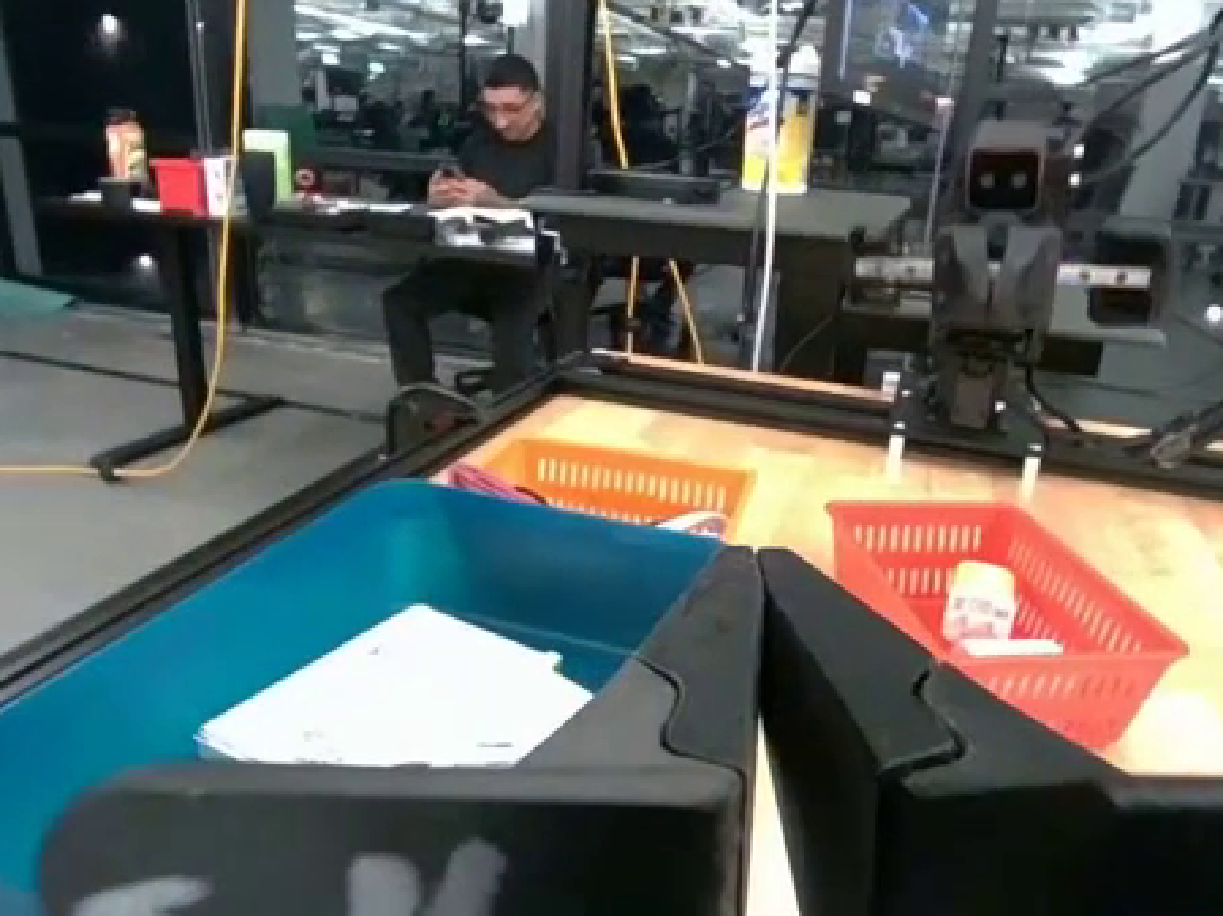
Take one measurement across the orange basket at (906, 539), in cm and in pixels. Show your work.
Actual size ~ 16.5 cm
Opposite edges: (867, 502), (1143, 700)
Size in the image = sqrt((1143 - 867)**2 + (700 - 502)**2) = 340 px
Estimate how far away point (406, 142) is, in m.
3.57
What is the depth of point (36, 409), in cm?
302.4
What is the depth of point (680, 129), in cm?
338.4
